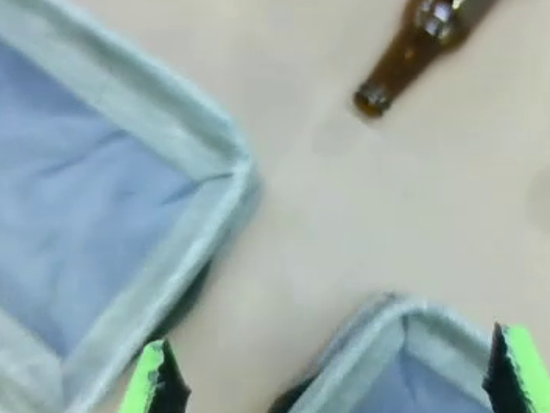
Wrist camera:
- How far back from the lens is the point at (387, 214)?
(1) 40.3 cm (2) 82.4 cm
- (1)
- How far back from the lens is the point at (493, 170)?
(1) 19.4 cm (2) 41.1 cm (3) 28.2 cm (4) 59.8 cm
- (2)
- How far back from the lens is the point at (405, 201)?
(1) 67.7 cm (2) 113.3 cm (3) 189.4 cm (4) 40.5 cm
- (4)
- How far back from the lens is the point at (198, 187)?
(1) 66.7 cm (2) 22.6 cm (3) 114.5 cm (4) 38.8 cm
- (4)
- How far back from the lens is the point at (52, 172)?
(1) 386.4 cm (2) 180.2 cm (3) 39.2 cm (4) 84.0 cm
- (3)
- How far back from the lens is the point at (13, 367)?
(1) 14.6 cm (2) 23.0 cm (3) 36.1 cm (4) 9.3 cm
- (3)
